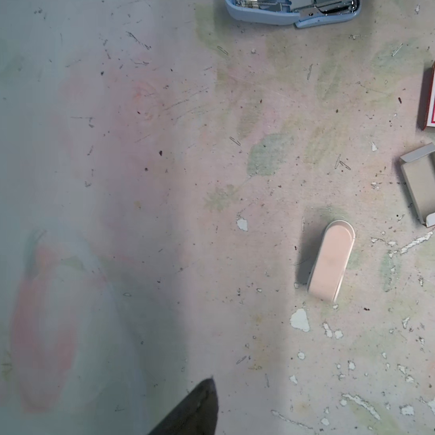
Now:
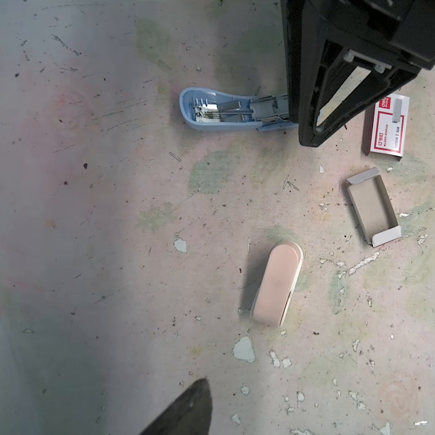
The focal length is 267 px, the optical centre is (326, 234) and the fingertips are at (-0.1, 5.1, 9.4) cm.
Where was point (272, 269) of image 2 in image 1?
[327, 249]
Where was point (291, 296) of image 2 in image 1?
[343, 273]
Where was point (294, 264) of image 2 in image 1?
[347, 243]
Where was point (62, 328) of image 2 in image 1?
[152, 293]
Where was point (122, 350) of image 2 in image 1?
[198, 314]
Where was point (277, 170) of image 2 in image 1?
[329, 149]
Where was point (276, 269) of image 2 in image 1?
[330, 248]
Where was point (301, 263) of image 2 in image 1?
[353, 242]
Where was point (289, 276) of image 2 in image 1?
[342, 255]
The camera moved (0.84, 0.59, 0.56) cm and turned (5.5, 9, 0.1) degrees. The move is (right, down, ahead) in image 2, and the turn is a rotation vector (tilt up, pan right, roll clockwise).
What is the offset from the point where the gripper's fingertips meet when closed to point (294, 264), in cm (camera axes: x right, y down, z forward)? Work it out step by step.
Match in image 1: (347, 243)
Lens distortion: small
Corrected for the turn = (347, 243) rotated by (-5.5, -9, -0.1) degrees = (305, 269)
Shift in x = 305 − 294 = 11 px
Pixels from centre = 305 − 326 = -21 px
Depth = (focal length × move right − pixels from centre × move ahead) / shift = (267 × 0.84 − (-21) × 0.56) / 11 = (224.28 − (-11.76)) / 11 = 236.04 / 11 = 21.5 cm
Right of the camera ≈ -2.6 cm
Down from the camera ≈ 2.2 cm
From the fingertips = (right, down, depth) − fingertips = (-2.6, 2.2, 21.5) − (-0.1, 5.1, 9.4) = (-2.5, -2.9, 12.1) cm
Would the fingertips close on that exact spot? no
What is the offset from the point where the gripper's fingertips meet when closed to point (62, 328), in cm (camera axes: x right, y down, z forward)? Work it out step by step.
Match in image 1: (152, 293)
Lens distortion: small, but non-square pixels can throw off triangulation
Estimated depth ≈ 21.9 cm
Right of the camera ≈ -21.7 cm
Down from the camera ≈ 7.1 cm
From the fingertips = (right, down, depth) − fingertips = (-21.7, 7.1, 21.9) − (-0.1, 5.1, 9.4) = (-21.6, 2.0, 12.5) cm
Would the fingertips close on that exact spot? no
